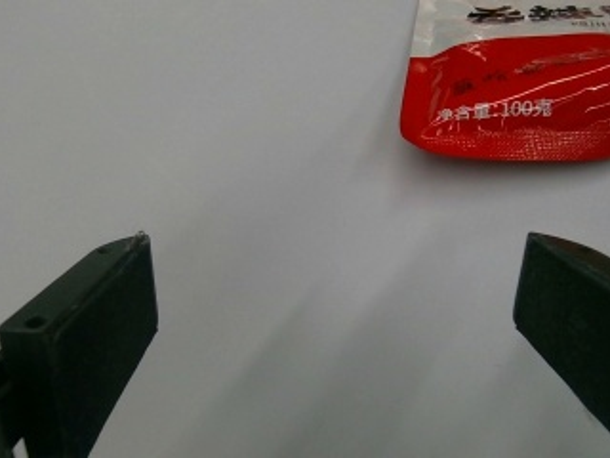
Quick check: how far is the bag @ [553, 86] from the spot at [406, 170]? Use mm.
~56 millimetres
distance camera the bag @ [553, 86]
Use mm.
~145 millimetres
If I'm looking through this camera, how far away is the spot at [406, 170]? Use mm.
~166 millimetres
